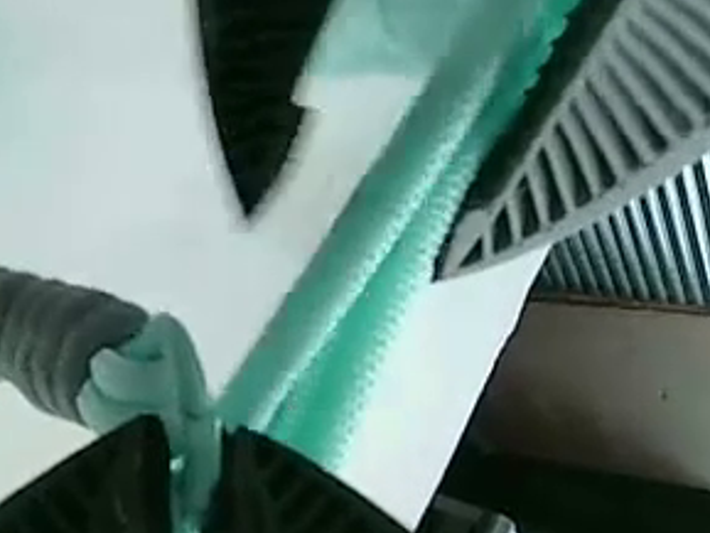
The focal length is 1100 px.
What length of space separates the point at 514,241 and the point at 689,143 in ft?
0.10

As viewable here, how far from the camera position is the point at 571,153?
0.564ft

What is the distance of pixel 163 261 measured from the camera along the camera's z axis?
40.4cm

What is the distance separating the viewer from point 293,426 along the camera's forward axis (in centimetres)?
15.7

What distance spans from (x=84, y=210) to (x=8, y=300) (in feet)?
0.71

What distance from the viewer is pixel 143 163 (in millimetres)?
384

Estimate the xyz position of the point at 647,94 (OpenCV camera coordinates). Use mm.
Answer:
(40, -23, 160)

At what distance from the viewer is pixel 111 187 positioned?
1.227 feet

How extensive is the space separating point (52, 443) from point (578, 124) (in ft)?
0.87

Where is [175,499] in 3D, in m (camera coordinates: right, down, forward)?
(-0.022, 0.029, 0.136)

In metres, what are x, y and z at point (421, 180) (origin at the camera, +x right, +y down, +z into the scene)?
(0.009, -0.012, 0.164)

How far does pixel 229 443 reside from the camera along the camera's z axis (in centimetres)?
13.7

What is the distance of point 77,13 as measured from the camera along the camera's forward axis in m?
0.34

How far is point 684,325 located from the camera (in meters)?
1.23

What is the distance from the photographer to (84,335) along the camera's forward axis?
0.15 m

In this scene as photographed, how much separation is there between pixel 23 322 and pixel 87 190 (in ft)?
0.73

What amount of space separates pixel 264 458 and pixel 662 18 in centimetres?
7.6

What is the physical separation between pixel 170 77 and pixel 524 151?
236 mm
